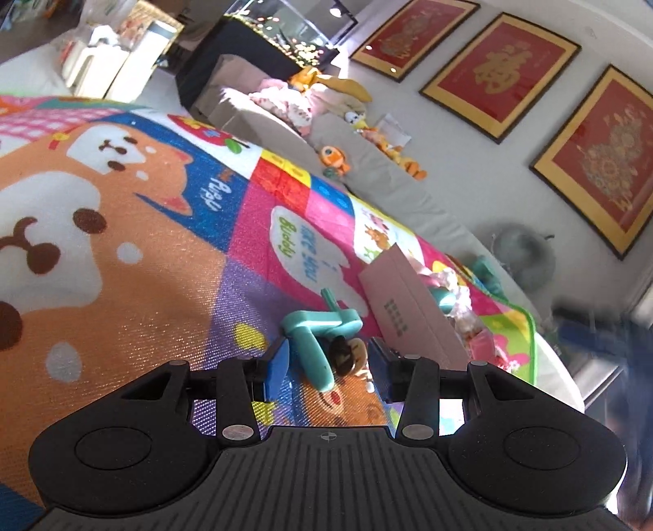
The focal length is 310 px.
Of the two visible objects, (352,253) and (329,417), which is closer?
(329,417)

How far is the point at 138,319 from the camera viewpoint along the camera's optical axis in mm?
124

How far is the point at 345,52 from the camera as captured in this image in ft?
7.23

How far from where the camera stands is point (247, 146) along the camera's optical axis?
1.460ft

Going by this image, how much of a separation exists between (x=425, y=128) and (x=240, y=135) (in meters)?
1.10

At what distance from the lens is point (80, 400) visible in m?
0.08

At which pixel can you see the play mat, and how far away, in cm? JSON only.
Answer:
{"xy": [123, 266], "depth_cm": 13.6}

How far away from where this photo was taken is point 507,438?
5.1 cm

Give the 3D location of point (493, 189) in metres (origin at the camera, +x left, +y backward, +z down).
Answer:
(-0.850, -1.378, -0.418)

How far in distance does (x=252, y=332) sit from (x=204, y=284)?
4.2cm

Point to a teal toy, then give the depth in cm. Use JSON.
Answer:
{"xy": [316, 333], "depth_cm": 20.7}

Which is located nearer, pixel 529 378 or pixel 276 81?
pixel 529 378

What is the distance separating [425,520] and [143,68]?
0.75 meters

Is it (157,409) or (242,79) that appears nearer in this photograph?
(157,409)

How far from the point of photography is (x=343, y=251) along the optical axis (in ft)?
1.39

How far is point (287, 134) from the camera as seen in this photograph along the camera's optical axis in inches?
58.17

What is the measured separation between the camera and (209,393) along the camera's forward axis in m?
0.09

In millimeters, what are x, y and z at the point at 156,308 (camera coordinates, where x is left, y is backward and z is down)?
(88, -138, 19)

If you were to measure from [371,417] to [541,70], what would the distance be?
207.9cm
